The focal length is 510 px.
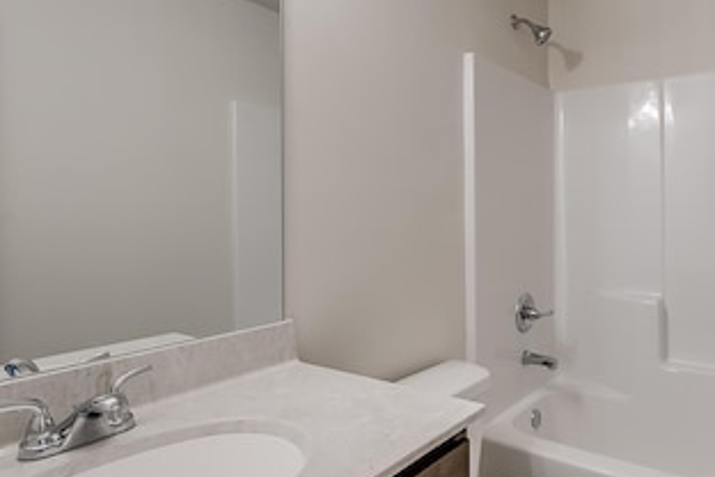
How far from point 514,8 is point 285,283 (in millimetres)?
1600

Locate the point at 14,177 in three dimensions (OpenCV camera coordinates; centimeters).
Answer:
(-52, -10, 94)

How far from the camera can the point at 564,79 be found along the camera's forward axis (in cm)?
228

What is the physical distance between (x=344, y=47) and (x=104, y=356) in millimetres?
909

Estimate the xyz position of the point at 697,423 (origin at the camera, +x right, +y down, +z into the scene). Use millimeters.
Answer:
(1386, 746, 1843)

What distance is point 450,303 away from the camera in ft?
5.73

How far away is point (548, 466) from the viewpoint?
5.03 feet

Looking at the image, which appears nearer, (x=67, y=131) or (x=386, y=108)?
(x=67, y=131)

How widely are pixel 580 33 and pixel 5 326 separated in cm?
232

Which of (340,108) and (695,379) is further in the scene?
(695,379)

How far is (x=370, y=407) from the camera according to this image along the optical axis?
36.1 inches

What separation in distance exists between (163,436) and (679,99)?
6.94ft

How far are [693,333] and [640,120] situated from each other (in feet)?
3.06

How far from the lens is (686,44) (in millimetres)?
1888

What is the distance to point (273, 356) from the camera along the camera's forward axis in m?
1.21

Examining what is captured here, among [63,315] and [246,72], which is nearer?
[63,315]

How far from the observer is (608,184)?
2.12 meters

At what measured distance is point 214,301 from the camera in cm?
116

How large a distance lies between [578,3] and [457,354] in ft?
5.64

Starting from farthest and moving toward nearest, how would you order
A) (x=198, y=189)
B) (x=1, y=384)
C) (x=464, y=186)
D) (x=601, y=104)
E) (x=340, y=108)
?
(x=601, y=104) → (x=464, y=186) → (x=340, y=108) → (x=198, y=189) → (x=1, y=384)

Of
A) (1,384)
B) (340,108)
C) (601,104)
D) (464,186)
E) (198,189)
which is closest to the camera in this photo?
(1,384)

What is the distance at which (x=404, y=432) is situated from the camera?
798 mm

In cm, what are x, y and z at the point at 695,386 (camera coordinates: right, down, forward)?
(138, 60, 185)
